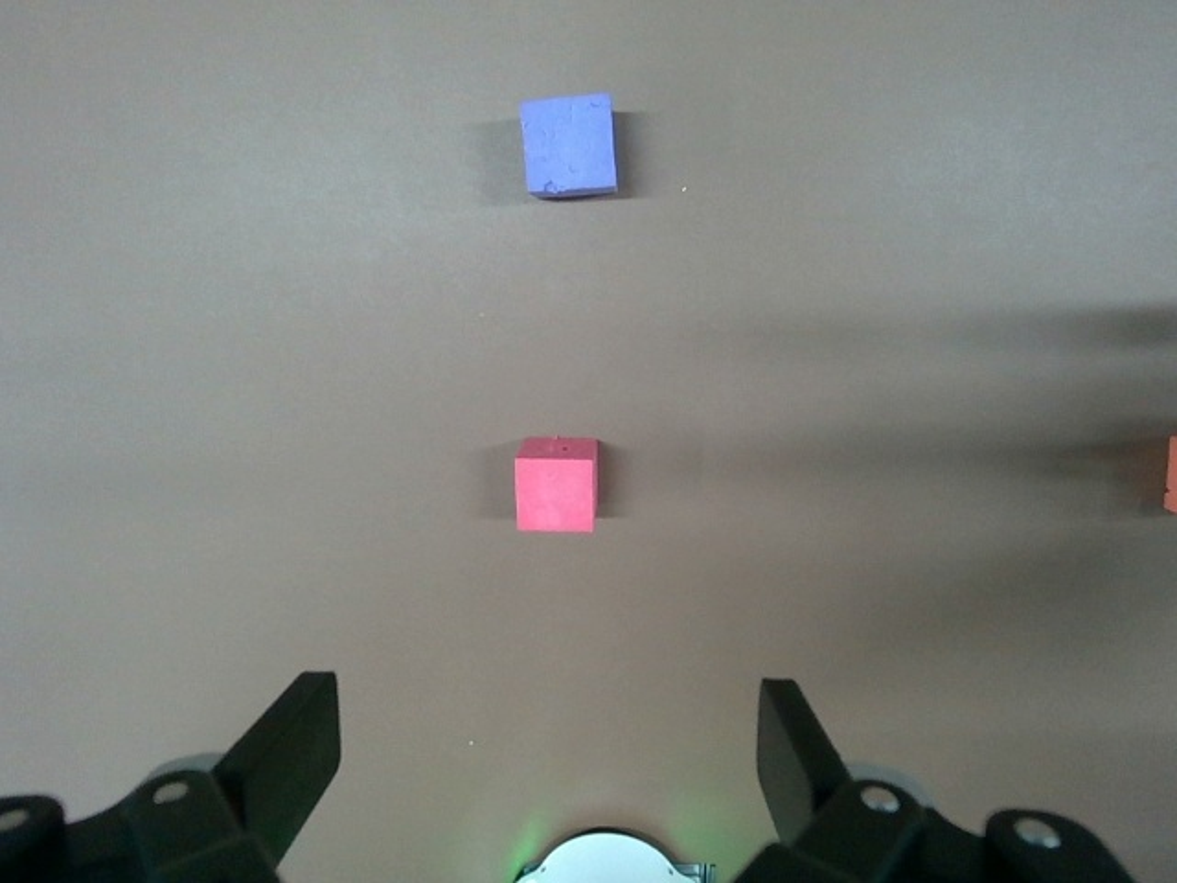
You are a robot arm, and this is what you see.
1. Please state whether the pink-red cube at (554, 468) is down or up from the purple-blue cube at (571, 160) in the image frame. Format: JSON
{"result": "down"}
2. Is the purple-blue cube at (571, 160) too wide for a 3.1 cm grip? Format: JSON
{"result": true}
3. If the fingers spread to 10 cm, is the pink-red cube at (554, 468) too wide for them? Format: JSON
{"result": false}
